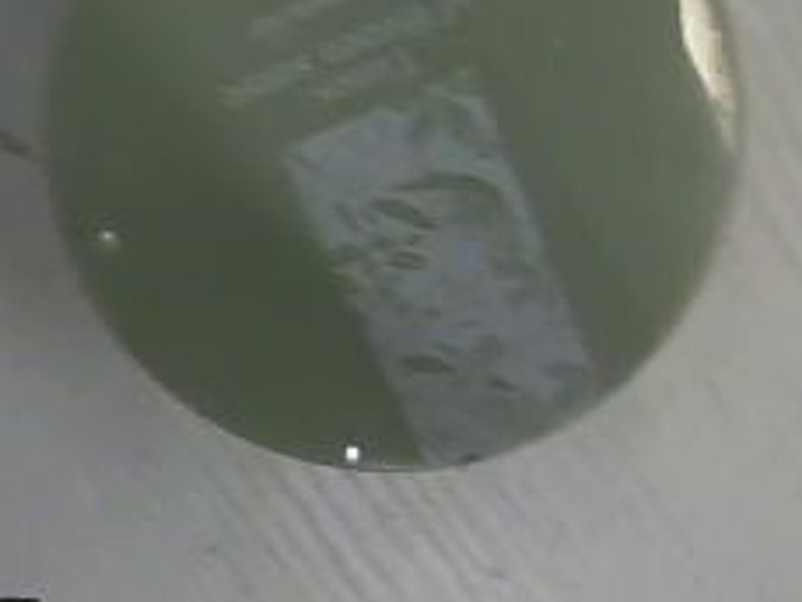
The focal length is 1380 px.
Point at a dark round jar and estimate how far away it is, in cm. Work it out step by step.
Location: (393, 117)
Edges: (50, 119), (740, 119)
Apparent size = 740 − 50 = 690 px
Physical size ≈ 7.4 cm
Depth = focal length × physical size ÷ apparent size = 1380 × 7.4 ÷ 690 = 14.8 cm
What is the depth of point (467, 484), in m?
0.198
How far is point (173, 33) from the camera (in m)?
0.138
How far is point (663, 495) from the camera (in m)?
0.202
